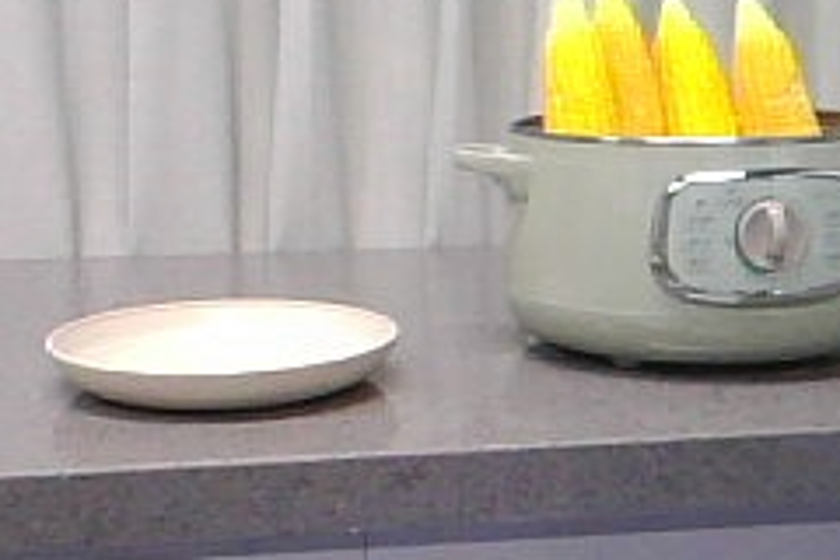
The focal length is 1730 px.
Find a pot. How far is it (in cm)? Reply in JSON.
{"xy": [666, 246], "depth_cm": 94.1}
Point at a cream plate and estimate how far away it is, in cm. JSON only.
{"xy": [225, 334], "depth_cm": 104.0}
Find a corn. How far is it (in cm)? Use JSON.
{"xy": [768, 78], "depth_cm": 109.1}
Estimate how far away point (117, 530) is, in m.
0.82
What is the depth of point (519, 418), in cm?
89.4
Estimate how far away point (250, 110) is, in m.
1.44
